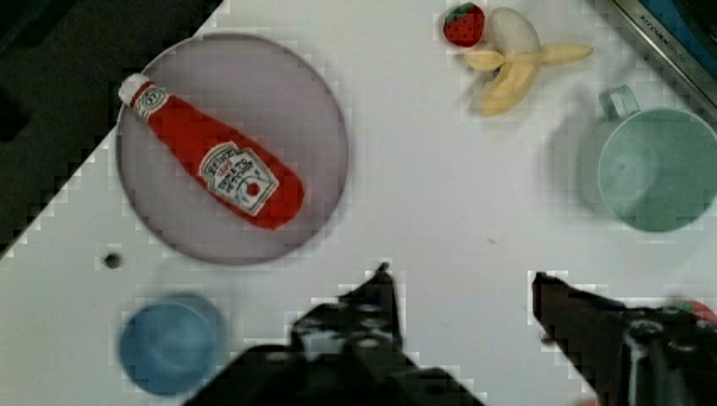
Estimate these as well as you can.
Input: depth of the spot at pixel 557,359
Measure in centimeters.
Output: 57.4 cm
